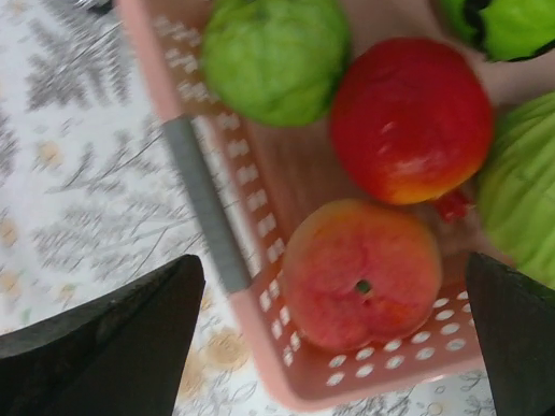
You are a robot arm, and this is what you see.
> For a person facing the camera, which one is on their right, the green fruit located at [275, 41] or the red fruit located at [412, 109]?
The green fruit.
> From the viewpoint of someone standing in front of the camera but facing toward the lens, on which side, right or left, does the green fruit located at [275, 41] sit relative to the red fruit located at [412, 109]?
Right.
